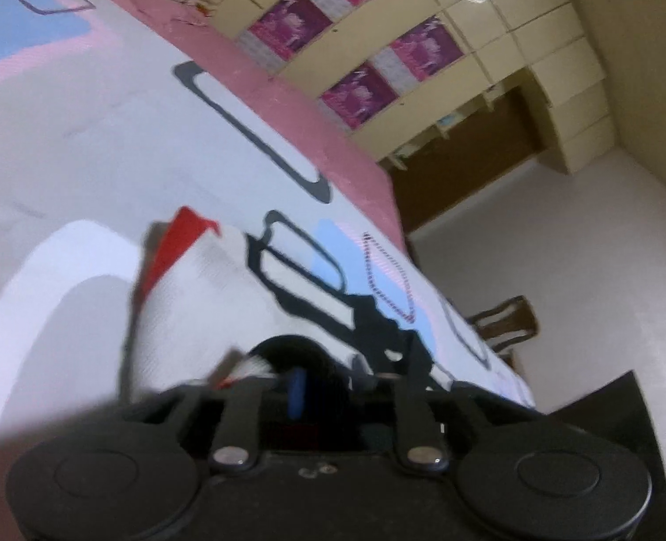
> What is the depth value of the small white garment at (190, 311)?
I'd estimate 5.4 in.
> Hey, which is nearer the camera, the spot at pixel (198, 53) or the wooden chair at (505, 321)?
Pretty sure it's the spot at pixel (198, 53).
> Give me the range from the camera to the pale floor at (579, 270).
Close to 81.5 in.
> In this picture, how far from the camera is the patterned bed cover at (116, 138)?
Somewhere near 6.4 in.
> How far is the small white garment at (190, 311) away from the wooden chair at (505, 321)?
Around 103.7 in.
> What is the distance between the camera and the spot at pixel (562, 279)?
I'd estimate 84.4 in.
